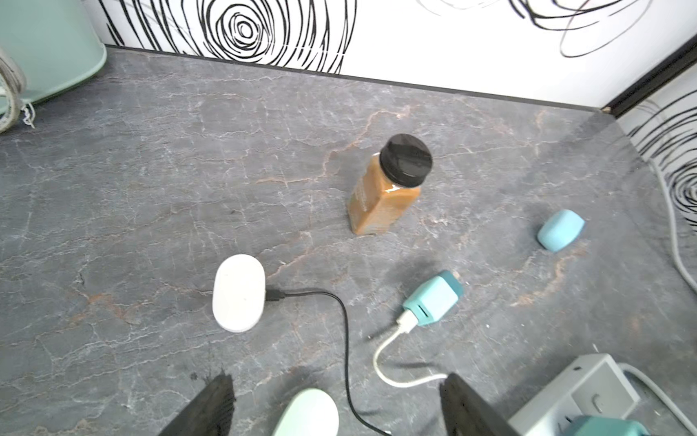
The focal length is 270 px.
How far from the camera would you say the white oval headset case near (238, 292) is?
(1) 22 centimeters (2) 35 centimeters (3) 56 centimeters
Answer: (1)
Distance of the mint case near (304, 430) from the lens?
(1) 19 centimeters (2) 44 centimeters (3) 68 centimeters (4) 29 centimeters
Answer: (1)
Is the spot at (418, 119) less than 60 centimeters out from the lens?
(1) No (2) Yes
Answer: (2)
